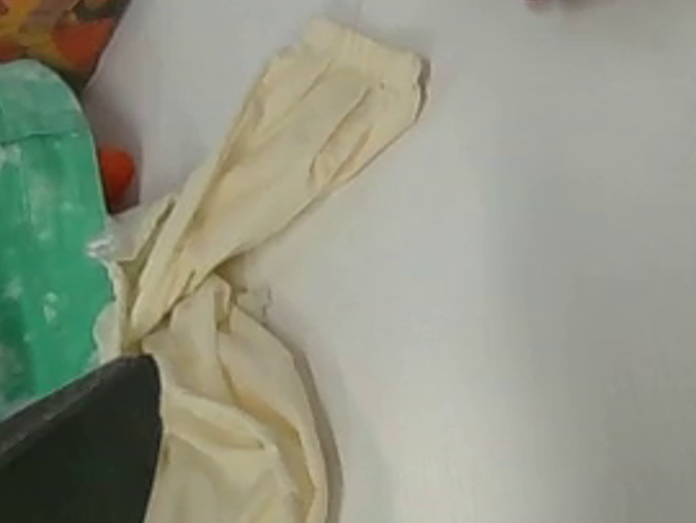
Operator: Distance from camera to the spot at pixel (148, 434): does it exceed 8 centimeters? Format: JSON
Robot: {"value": true}
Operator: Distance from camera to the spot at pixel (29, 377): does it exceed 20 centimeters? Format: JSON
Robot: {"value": true}
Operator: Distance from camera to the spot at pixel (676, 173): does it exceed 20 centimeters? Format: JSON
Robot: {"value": true}
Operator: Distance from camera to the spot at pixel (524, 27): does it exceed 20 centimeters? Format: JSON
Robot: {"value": true}
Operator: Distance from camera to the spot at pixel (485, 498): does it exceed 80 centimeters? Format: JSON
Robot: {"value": false}
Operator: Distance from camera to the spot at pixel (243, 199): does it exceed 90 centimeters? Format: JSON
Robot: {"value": false}
